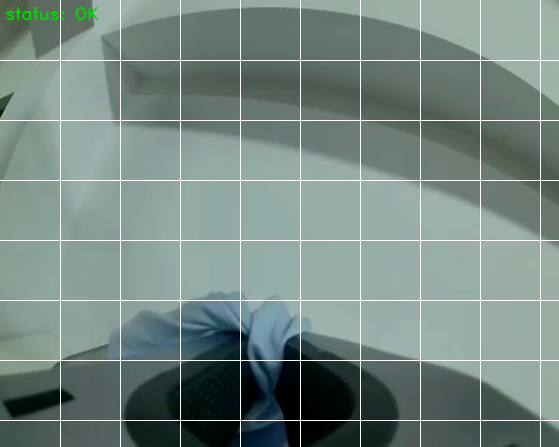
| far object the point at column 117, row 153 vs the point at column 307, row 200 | point at column 117, row 153 |
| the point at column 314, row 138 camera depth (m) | 0.358 |
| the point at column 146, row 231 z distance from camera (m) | 0.359 |
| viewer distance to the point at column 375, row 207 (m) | 0.326 |
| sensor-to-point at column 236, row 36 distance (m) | 0.296 |
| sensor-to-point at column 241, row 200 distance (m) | 0.351 |
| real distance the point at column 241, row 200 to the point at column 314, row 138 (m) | 0.164 |
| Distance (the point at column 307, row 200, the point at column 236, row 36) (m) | 0.309 |
